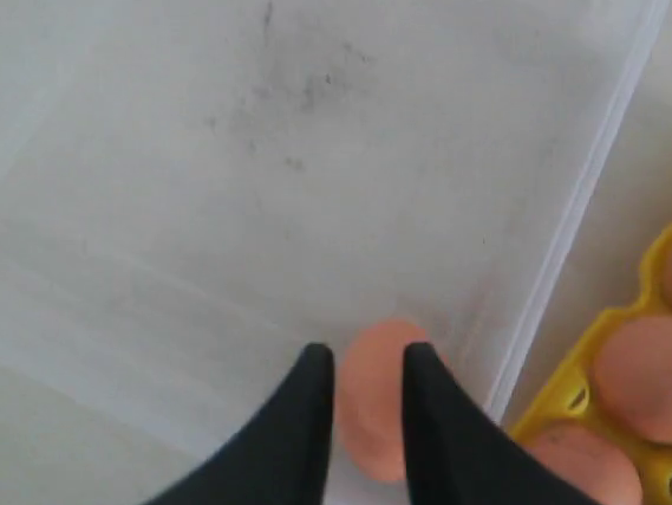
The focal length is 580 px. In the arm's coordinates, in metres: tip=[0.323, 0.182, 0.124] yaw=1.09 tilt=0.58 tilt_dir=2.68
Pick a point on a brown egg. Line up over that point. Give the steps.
Brown egg: pixel (667, 374)
Spot straight below the gripper: (371, 373)
Error right in the picture ≈ 0.091 m
Error up in the picture ≈ 0.002 m
Picture right, in the arm's axes = (cos(yaw), sin(yaw)) = (cos(1.09), sin(1.09)) = (0.462, 0.887)
Picture up, in the arm's axes = (-sin(yaw), cos(yaw)) = (-0.887, 0.462)
Move = error right × picture right + error up × picture up = 0.091 × (0.462, 0.887) + 0.002 × (-0.887, 0.462) = (0.040, 0.082) m
New position = tip + move = (0.323, 0.182) + (0.040, 0.082) = (0.363, 0.264) m
Length of the move = √(0.040² + 0.082²) = 0.091 m
Lined up before moving (within 0.02 m)? 0.091 ≥ 0.02, so no
